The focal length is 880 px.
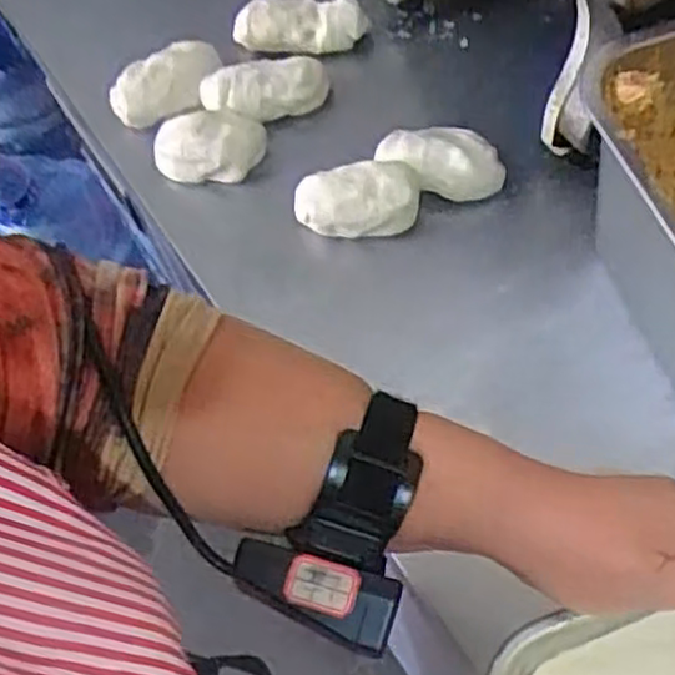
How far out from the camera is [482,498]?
1.142 ft

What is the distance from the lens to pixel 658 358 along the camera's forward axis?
585mm

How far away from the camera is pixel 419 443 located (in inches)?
14.05

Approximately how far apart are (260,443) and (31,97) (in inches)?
45.78

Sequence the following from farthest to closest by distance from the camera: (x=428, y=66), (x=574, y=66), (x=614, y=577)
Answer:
1. (x=428, y=66)
2. (x=574, y=66)
3. (x=614, y=577)

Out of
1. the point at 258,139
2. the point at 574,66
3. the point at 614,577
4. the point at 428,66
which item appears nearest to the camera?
the point at 614,577

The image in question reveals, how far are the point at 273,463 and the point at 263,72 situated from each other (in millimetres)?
465

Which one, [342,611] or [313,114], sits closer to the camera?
[342,611]

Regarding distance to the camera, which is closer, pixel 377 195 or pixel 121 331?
pixel 121 331

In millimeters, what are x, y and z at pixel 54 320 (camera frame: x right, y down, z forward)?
(-103, -5, 338)

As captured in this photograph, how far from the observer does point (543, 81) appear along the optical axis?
792 mm

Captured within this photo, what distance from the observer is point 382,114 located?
2.585 ft

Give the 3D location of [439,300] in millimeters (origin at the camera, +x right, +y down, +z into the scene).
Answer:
(80, -28, 679)

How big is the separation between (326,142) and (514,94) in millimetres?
176

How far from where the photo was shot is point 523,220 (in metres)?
0.663

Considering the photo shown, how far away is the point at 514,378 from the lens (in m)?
0.657

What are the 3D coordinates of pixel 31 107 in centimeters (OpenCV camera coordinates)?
(-44.4, -33.2, 138.9)

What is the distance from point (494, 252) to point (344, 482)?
351 millimetres

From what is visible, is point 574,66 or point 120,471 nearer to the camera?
point 120,471

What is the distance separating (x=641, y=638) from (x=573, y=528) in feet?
0.231

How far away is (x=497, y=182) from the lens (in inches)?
26.73

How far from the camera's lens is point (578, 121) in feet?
2.122

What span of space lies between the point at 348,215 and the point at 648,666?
39.6cm
